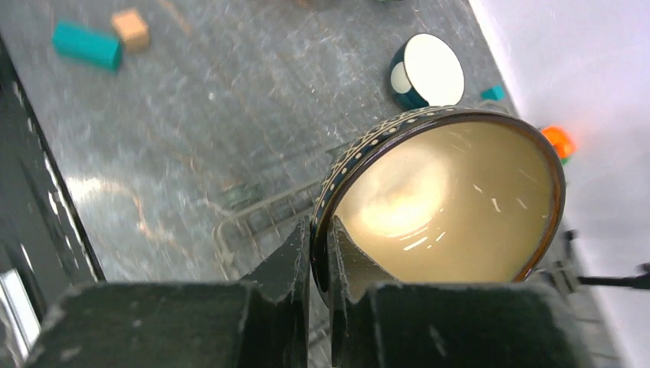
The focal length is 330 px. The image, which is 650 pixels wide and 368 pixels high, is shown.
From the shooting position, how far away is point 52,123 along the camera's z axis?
308mm

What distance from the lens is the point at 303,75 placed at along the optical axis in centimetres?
43.9

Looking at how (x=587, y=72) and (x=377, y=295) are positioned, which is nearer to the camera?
(x=377, y=295)

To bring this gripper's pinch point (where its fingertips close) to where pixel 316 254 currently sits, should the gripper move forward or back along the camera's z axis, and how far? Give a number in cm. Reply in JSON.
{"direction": "back", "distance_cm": 5.2}

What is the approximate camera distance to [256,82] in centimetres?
40.7

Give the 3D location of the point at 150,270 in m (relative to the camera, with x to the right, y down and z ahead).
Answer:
(-0.168, 0.083, 0.320)

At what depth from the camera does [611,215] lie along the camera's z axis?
59.4 centimetres

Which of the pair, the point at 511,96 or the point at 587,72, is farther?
the point at 511,96

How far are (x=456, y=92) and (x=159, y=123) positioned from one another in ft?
1.278

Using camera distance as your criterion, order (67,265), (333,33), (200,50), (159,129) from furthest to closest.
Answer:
(333,33) → (200,50) → (159,129) → (67,265)

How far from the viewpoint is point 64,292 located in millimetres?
287

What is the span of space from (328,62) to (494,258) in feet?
1.208

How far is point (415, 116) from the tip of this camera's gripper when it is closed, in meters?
0.061

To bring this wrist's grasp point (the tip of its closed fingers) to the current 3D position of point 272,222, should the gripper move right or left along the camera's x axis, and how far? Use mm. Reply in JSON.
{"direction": "left", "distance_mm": 57}

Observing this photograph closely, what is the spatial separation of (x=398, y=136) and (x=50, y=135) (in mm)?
339

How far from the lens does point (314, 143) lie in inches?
16.80

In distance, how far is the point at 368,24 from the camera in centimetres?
50.8

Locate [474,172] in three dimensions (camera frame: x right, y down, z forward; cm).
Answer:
(7.4, -0.6, 16.3)

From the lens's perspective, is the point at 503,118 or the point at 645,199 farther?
the point at 645,199

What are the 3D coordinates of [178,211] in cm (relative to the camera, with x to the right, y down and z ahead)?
(-14.9, 2.8, 34.1)

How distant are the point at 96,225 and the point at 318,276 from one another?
30.9 cm

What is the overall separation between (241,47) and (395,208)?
0.325 meters

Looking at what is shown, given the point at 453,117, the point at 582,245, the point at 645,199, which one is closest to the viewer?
the point at 453,117

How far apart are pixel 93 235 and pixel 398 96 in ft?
1.302

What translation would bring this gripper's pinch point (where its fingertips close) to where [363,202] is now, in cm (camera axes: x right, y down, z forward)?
(2.2, -0.8, 2.2)

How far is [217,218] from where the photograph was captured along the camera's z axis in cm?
35.7

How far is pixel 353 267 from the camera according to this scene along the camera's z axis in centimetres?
8.8
